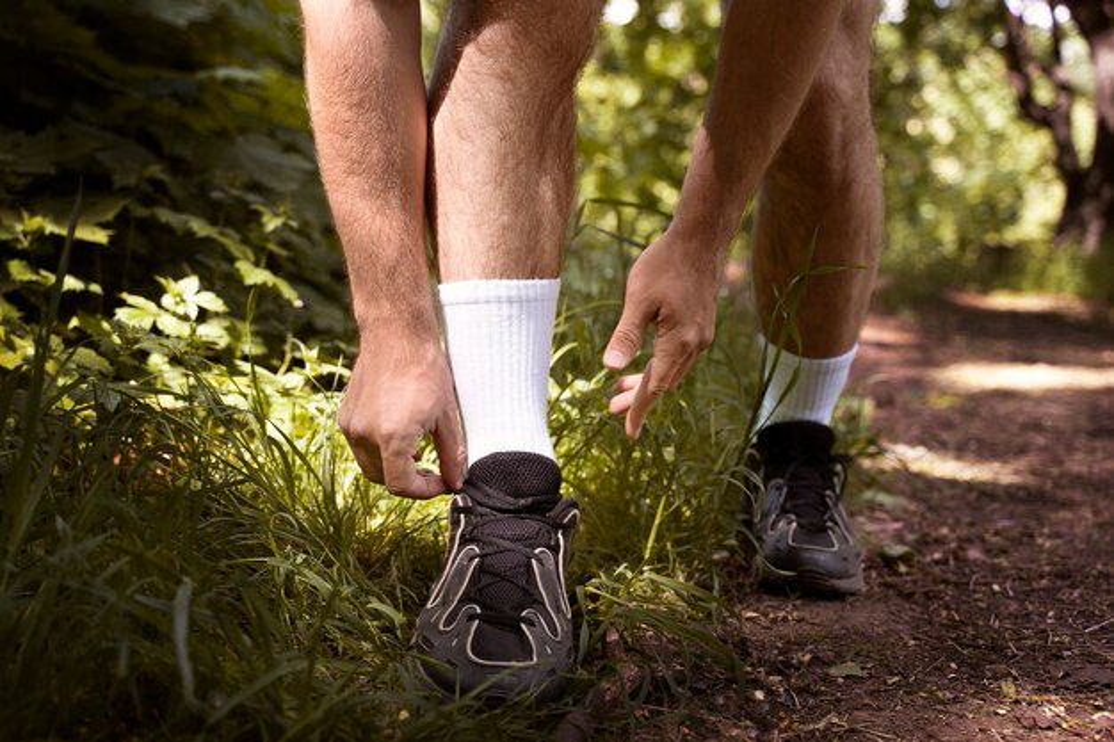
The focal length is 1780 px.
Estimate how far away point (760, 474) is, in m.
1.617
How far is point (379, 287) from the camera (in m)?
1.256
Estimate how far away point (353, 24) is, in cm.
127.3
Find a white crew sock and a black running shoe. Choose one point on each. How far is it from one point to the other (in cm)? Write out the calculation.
White crew sock: at (502, 362), depth ≈ 128.9 cm
Black running shoe: at (502, 584), depth ≈ 124.5 cm
Offset in the image plane ≈ 15.6 cm
Depth offset = 128.9 - 124.5 = 4.4 cm
Total distance = √(offset in the image plane² + depth offset²) = √(15.6² + 4.4²) = 16.2 cm
